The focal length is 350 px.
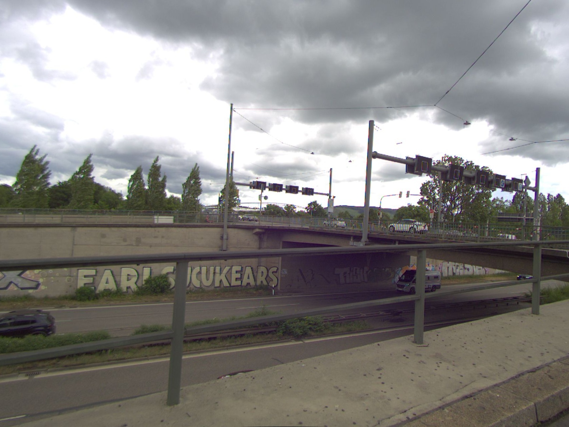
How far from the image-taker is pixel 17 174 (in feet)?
116

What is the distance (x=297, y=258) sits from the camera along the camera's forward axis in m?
39.6

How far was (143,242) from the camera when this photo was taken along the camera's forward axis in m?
31.6

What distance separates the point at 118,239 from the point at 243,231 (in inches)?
464

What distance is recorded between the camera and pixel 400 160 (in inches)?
1062

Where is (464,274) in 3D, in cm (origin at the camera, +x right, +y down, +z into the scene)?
(2909, 952, 5623)

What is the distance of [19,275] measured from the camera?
2708 centimetres

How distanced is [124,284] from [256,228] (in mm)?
13212

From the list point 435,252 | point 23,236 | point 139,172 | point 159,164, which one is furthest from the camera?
point 159,164

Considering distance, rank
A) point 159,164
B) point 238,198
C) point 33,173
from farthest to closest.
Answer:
point 238,198 → point 159,164 → point 33,173

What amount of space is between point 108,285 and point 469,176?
33550 mm

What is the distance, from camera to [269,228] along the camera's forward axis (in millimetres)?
38024

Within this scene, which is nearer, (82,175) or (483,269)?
(82,175)

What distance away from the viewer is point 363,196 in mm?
25058

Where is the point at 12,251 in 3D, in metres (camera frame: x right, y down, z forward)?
(-20.85, 2.82, 26.90)

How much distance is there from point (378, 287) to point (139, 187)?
99.6ft

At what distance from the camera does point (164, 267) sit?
107 feet

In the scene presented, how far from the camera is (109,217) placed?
36.0 meters

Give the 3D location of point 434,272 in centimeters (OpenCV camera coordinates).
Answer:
(1845, 701, 4308)

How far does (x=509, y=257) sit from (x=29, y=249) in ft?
108

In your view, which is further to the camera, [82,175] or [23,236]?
[82,175]

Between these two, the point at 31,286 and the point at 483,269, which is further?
the point at 483,269

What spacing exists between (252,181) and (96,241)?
2990cm
